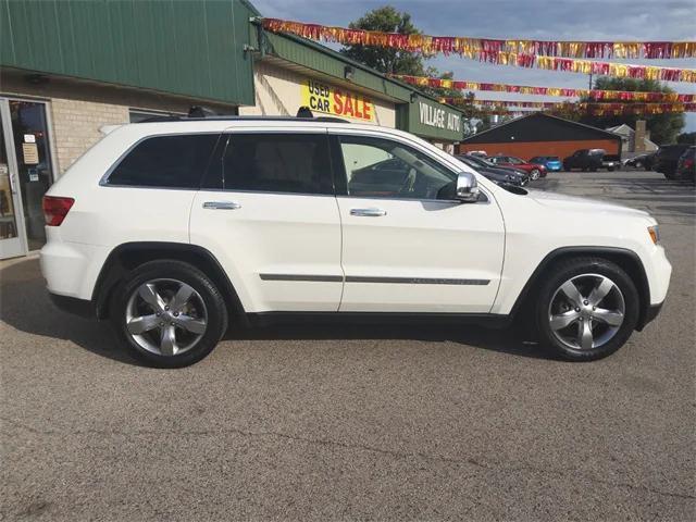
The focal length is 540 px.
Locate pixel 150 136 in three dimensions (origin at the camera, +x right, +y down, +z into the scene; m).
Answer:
(-1.51, -0.95, 4.16)

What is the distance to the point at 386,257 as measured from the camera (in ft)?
13.1

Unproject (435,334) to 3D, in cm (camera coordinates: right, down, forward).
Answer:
(77, 65, 480)

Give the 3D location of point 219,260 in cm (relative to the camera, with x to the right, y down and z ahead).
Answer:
(-95, 0, 399)

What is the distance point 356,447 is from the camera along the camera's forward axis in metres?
3.04

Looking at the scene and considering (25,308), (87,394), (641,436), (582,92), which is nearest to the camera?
(641,436)

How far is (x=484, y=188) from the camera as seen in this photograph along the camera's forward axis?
408 cm

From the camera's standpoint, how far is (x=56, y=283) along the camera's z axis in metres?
4.11

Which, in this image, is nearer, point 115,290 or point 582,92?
point 115,290

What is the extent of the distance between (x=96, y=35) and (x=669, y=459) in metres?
9.06

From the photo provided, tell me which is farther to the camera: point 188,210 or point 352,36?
point 352,36

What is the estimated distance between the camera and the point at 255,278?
4.04m

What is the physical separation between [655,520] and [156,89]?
958 cm

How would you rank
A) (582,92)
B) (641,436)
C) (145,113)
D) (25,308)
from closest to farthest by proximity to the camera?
(641,436)
(25,308)
(145,113)
(582,92)

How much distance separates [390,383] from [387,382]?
0.03 metres

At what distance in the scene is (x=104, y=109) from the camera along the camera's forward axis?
362 inches

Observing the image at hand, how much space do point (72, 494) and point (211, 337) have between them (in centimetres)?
156

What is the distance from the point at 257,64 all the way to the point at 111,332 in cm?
957

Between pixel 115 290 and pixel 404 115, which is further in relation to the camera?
pixel 404 115

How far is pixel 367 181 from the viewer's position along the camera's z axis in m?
4.11

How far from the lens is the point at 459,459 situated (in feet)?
9.59

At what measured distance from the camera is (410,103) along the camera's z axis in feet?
78.7

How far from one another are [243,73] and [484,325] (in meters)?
9.69
